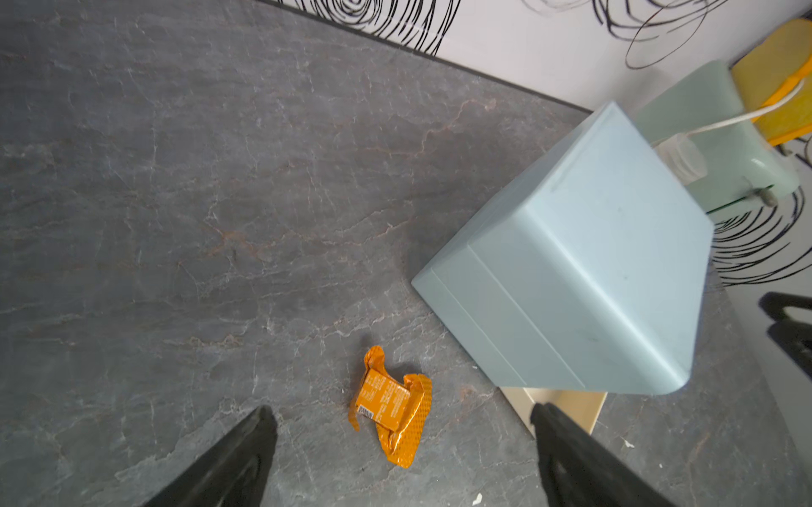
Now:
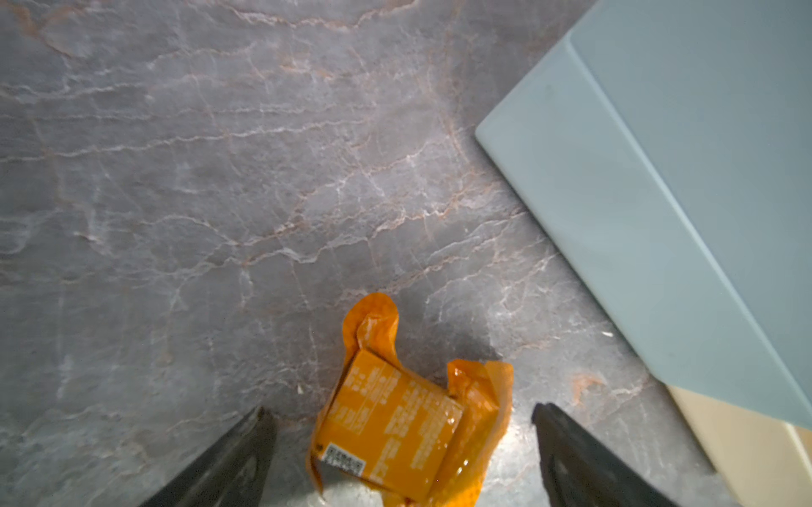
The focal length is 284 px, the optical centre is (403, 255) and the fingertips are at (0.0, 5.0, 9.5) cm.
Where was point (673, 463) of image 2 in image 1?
[512, 433]
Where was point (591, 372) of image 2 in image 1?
[468, 385]
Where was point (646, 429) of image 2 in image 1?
[497, 414]
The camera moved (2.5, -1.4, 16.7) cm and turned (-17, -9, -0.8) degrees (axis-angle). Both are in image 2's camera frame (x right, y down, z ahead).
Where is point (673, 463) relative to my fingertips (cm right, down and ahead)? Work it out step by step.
Same point in image 1: (512, 433)
Lens distortion: small
Without the rotation = (512, 433) rotated by (17, 9, 0.8) degrees = (547, 341)
Parallax in x = 547 - 673 = -126 px
Pixels from centre = 547 - 403 = 144 px
Depth = (focal length * move right - pixels from centre * move ahead) / parallax = (284 * 2.5 - 144 * 16.7) / (-126) = (710 - 2404.8) / (-126) = -1694.8 / (-126) = 13.5 cm
Right of the camera: about 12.9 cm
Down from the camera: about 9.3 cm
From the fingertips = (right, down, depth) - fingertips = (12.9, 9.3, 13.5) - (0.0, 5.0, 9.5) = (12.9, 4.3, 4.0) cm
Would closing now pinch that exact spot? no
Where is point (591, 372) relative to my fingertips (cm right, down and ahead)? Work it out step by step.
Same point in image 1: (468, 385)
Lens distortion: small
Without the rotation = (468, 385) rotated by (17, 9, 0.8) degrees = (508, 297)
Parallax in x = 508 - 591 = -83 px
Pixels from centre = 508 - 403 = 105 px
Depth = (focal length * move right - pixels from centre * move ahead) / parallax = (284 * 2.5 - 105 * 16.7) / (-83) = (710 - 1753.5) / (-83) = -1043.5 / (-83) = 12.6 cm
Right of the camera: about 8.4 cm
Down from the camera: about 4.8 cm
From the fingertips = (right, down, depth) - fingertips = (8.4, 4.8, 12.6) - (0.0, 5.0, 9.5) = (8.4, -0.2, 3.1) cm
Would closing now pinch that exact spot? no
